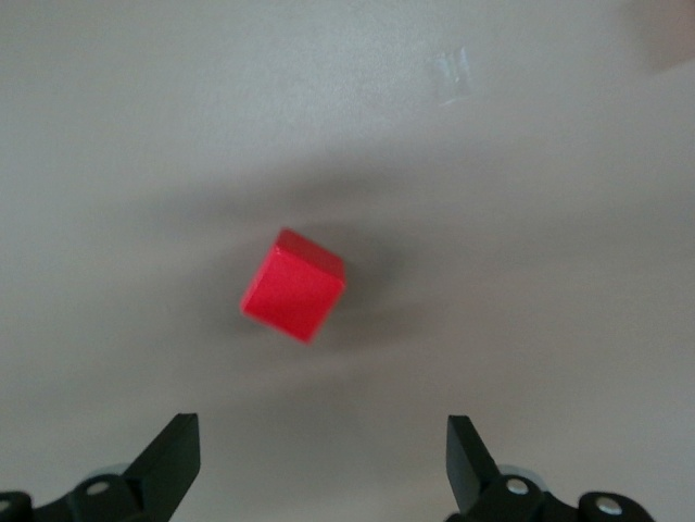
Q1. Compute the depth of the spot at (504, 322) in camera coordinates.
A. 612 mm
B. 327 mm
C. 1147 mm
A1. B

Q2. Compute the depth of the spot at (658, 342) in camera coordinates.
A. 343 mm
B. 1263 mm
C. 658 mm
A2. A

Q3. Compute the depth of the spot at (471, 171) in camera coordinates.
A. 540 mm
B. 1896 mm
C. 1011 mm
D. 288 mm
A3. D

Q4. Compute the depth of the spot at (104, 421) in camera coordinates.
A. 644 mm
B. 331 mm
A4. B

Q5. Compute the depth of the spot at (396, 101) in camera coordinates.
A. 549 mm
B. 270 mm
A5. B

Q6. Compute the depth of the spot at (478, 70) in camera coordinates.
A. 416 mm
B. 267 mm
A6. B

